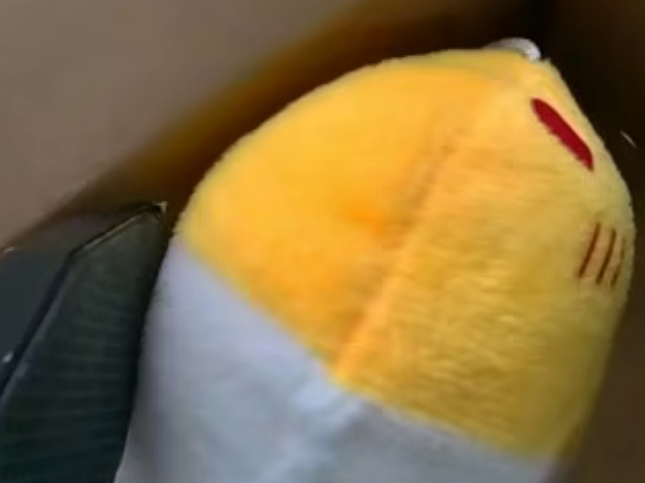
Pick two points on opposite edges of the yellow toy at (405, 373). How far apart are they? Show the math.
Actual size ≈ 5.0 cm
Edge pixels: (150, 317), (585, 413)
Size in pixels = √((585 − 150)² + (413 − 317)²) = 445 px
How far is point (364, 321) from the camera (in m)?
0.078
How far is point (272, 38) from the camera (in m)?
0.098
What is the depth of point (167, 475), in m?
0.084
